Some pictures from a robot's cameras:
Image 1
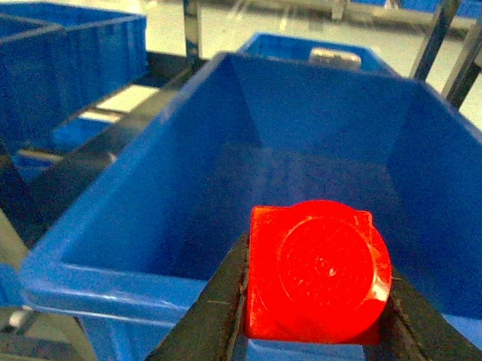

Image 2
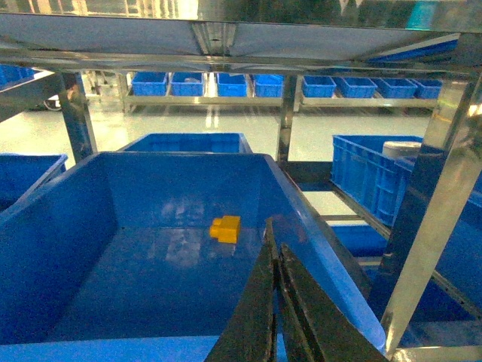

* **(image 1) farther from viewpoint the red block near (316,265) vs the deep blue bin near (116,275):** the deep blue bin
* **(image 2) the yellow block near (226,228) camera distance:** 24 in
